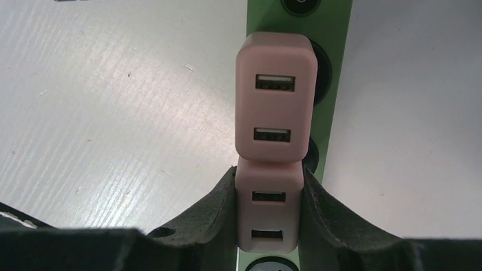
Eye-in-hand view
How wide is the pink USB charger plug at (277, 65) where the fingers would close on it? ~26 mm
Compute the real length of the pink USB charger plug at (277, 65). ~85 mm
What depth does the camera see the pink USB charger plug at (277, 65) at? ~99 mm
Estimate depth: the green power strip. ~115 mm
